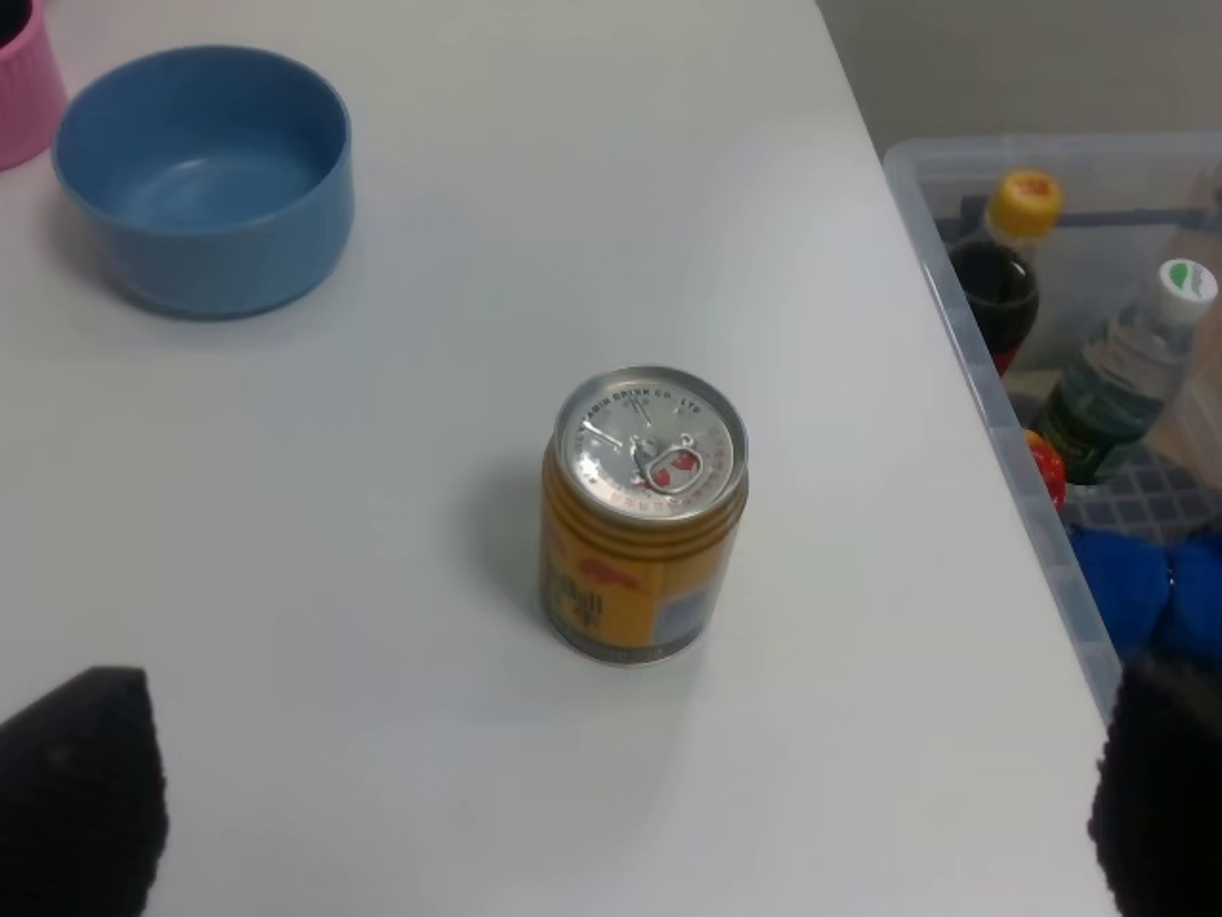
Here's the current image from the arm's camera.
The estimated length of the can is 4.1in.
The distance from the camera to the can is 13.7in.
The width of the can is 2.4in.
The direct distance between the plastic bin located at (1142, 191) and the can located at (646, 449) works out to 15.6in.
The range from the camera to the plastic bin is 23.9in.
